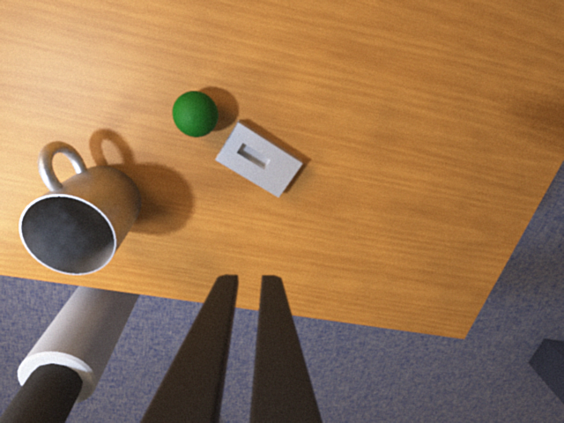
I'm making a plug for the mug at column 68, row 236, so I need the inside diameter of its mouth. 2.8in
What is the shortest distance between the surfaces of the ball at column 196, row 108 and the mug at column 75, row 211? 3.0in
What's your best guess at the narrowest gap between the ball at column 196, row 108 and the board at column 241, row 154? 0.6in
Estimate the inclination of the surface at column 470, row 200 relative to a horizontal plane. 0°
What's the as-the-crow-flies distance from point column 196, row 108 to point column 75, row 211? 6.9in
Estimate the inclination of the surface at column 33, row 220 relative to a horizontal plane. 90°
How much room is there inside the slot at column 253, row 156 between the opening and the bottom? 0.4in
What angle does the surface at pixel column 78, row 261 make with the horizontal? 90°
